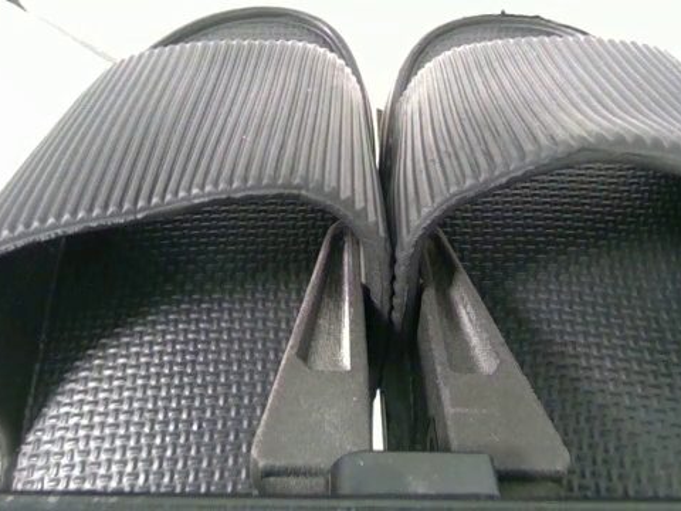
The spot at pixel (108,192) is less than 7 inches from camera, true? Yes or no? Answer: yes
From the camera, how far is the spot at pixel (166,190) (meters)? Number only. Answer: 0.073
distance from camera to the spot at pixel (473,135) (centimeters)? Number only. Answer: 7.7
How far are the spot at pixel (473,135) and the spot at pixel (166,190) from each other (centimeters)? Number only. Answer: 5.0
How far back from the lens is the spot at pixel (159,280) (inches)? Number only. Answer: 4.3
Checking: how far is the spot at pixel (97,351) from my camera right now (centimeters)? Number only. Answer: 9.9
